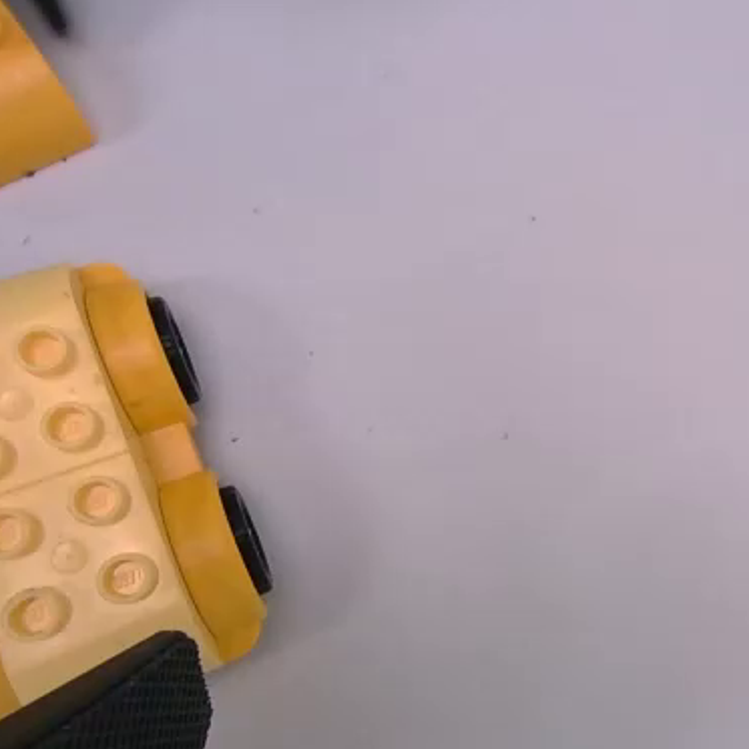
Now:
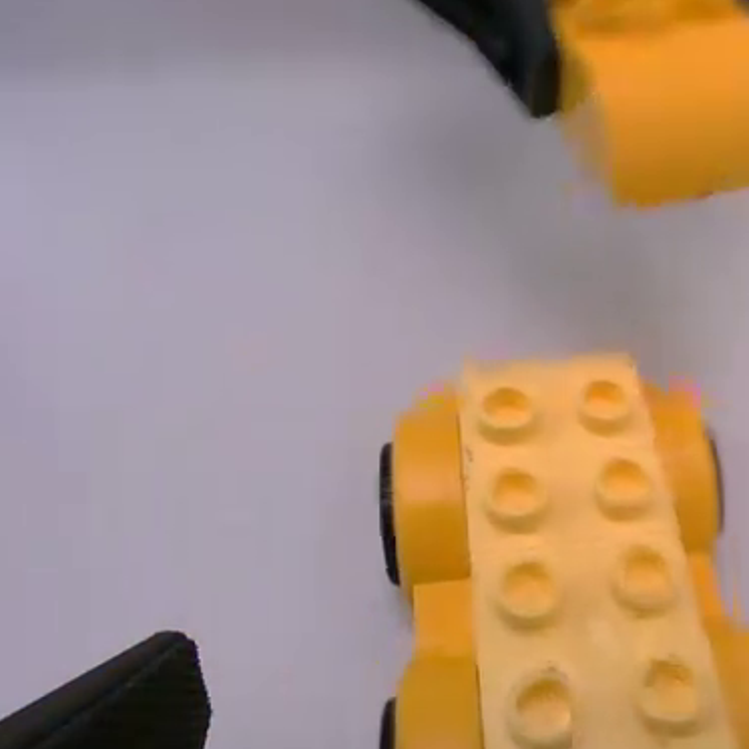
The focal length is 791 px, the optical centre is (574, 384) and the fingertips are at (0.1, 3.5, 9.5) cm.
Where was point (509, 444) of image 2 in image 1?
out of view
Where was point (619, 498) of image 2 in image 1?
[66, 444]
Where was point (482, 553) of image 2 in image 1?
out of view
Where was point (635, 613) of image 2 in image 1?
[94, 526]
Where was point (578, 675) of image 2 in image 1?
[55, 580]
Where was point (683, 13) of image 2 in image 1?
out of view
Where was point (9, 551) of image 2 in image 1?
out of view
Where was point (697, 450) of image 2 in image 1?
[146, 347]
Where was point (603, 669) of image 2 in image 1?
[74, 572]
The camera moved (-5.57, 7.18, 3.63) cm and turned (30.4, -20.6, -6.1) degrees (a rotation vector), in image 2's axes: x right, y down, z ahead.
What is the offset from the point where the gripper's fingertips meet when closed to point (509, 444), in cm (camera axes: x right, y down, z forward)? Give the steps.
Same point in image 1: out of view, so can't triangulate
Estimated depth ≈ 12.8 cm
Right of the camera = (x - centre x) * depth / focal length = (509 - 574) * 12.8 / 791 = -1.1 cm
Down from the camera = (y - centre y) * depth / focal length = (444 - 384) * 12.8 / 791 = 1.0 cm
Offset = (right, down, depth) - fingertips = (-1.1, 1.0, 12.8) - (0.1, 3.5, 9.5) = (-1.2, -2.5, 3.3) cm
If I closed now, would that point be between the fingertips? no
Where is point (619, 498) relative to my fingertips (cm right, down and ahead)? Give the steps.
Same point in image 1: (66, 444)
Lens distortion: small
With the camera's turn undone = (66, 444) rotated by (-30.4, 20.6, 6.1) degrees = (332, 838)
Parallax in y = 838 - 498 = 340 px
Pixels from centre = 838 - 384 = 454 px
Depth = (focal length * move down - pixels from centre * move ahead) / parallax = (791 * 7.18 - 454 * 3.63) / 340 = (5679.38 - 1648.02) / 340 = 4031.36 / 340 = 11.9 cm
Right of the camera = (x - centre x) * depth / focal length = (619 - 574) * 11.9 / 791 = 0.7 cm
Down from the camera = (y - centre y) * depth / focal length = (498 - 384) * 11.9 / 791 = 1.7 cm
Offset = (right, down, depth) - fingertips = (0.7, 1.7, 11.9) - (0.1, 3.5, 9.5) = (0.6, -1.8, 2.4) cm
If I closed now, would that point be between the fingertips? no
